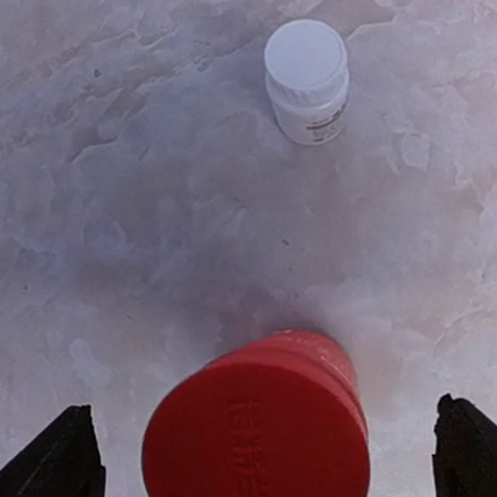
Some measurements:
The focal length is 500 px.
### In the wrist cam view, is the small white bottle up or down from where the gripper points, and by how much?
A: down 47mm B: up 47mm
B: up 47mm

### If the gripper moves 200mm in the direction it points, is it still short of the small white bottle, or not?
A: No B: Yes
A: No

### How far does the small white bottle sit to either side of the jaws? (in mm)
right 16mm

